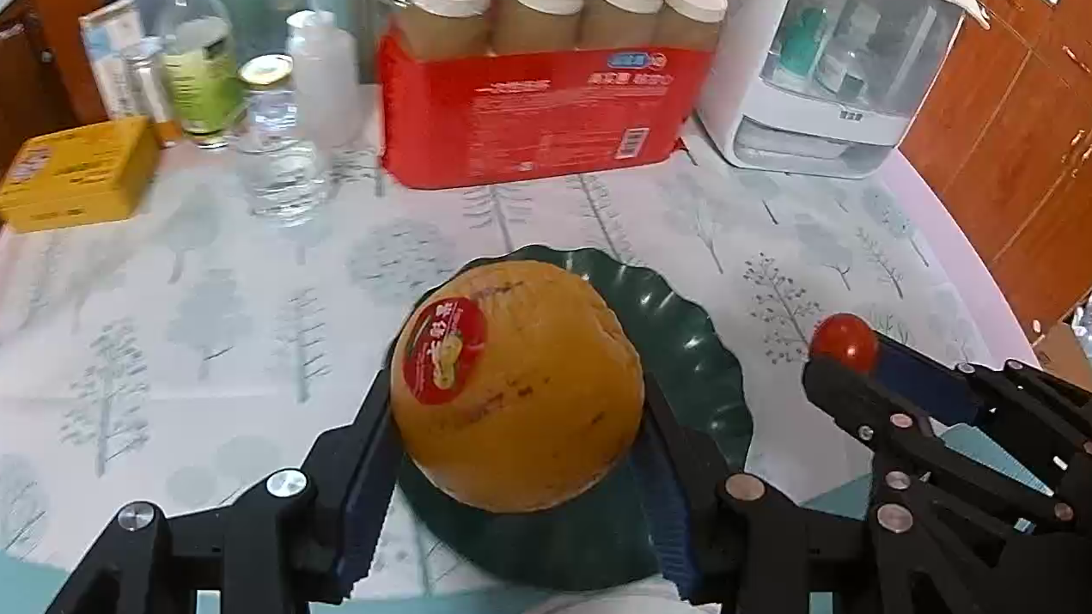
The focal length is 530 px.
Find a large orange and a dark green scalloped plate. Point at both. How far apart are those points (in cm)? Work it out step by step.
Large orange: pixel (518, 384), depth ≈ 8.9 cm
Dark green scalloped plate: pixel (589, 543), depth ≈ 27.7 cm
Offset in the image plane ≈ 15.7 cm
Depth offset = 27.7 - 8.9 = 18.8 cm
Total distance = sqrt(offset in the image plane^2 + depth offset^2) = sqrt(15.7^2 + 18.8^2) = 24.5 cm
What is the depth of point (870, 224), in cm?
49.4
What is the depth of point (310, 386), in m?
0.33
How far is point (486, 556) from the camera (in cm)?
25.6
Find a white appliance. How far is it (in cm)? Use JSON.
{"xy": [828, 58], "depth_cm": 43.7}
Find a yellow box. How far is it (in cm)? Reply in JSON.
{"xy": [83, 175], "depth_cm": 37.5}
